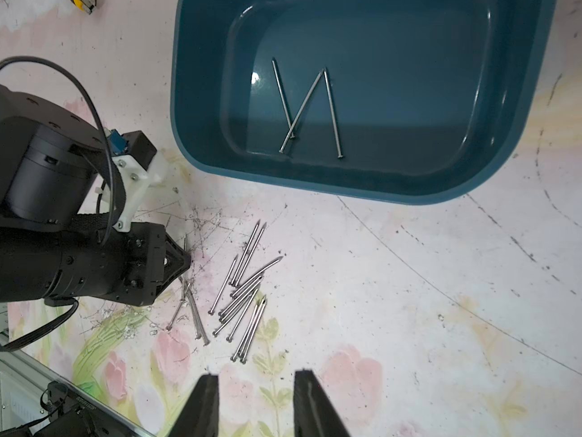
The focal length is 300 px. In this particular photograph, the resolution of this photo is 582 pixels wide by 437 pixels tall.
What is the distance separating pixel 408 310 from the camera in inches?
10.42

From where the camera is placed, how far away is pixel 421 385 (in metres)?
0.27

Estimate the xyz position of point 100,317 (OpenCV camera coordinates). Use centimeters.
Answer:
(-28.4, 13.8, 41.8)

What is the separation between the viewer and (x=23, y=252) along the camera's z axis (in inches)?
6.83

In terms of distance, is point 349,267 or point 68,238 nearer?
point 68,238

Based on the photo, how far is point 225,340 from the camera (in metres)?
0.34

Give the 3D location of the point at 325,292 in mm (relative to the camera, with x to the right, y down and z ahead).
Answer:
(30, 64, 289)

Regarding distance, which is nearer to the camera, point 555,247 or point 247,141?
point 555,247

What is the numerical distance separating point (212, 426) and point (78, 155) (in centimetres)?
16.4

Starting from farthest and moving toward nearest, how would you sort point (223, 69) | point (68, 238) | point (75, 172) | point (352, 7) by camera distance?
point (223, 69)
point (352, 7)
point (68, 238)
point (75, 172)

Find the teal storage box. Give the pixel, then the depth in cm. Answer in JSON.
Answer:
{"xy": [191, 92], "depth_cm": 26.3}

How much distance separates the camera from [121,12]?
0.35 metres

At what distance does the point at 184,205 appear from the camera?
0.34m

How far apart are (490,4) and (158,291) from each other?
33.6 centimetres

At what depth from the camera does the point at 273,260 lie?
30.5 cm

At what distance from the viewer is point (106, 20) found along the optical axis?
0.36 meters

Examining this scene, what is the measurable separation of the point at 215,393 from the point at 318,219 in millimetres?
201

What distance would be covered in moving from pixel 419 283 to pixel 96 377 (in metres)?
0.47
